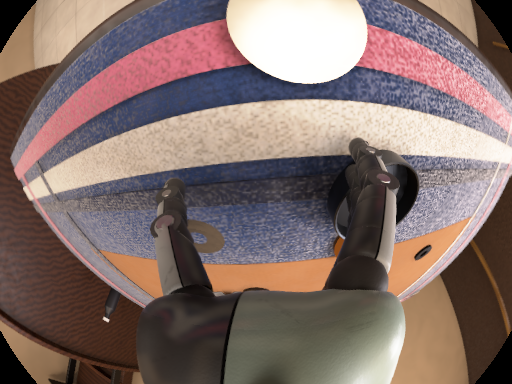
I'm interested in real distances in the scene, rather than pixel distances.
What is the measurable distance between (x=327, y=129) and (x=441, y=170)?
197 millimetres

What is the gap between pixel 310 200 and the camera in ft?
0.60

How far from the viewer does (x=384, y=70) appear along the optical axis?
9.2 centimetres

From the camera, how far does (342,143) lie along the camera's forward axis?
0.447 feet

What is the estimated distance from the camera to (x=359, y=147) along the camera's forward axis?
95 mm

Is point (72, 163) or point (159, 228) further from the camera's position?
point (72, 163)

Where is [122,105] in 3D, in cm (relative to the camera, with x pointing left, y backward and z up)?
(12.6, -11.8, 8.2)

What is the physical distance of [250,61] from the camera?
0.09m

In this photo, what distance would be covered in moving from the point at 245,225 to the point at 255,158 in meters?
0.09

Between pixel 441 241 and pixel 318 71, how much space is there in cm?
52.2

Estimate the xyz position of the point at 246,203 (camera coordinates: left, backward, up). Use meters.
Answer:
(0.010, -0.180, -0.012)

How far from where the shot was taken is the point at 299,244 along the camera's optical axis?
0.23m

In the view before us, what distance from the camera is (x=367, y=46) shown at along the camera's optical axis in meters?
0.08

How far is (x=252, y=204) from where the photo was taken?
0.19 meters

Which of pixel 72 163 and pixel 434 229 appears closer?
pixel 72 163

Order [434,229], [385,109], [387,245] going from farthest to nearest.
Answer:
[434,229] > [385,109] > [387,245]

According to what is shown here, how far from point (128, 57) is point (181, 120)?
8.1 cm

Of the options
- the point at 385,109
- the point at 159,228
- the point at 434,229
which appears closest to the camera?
the point at 159,228

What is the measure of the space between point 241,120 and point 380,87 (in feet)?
0.41

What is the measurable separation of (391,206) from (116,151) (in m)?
0.22

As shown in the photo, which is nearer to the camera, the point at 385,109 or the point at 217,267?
the point at 385,109

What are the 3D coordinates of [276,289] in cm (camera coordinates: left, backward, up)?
(-4.3, -33.1, -20.7)

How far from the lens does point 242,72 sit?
10.9 cm
